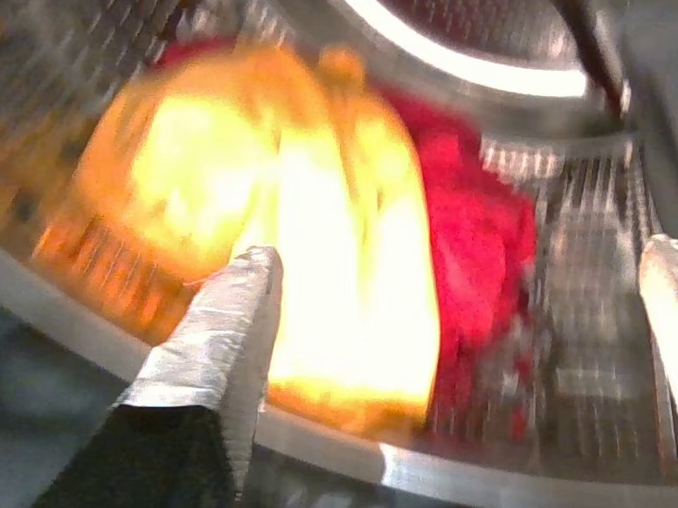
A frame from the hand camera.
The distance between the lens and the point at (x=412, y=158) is 0.292 meters.
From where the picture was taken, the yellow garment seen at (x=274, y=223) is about 0.267 meters away.
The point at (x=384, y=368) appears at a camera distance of 0.281 meters.
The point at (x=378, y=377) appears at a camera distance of 0.281 meters.
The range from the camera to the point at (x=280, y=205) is 0.265 meters.
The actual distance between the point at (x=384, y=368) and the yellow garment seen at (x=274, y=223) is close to 0.090 meters.
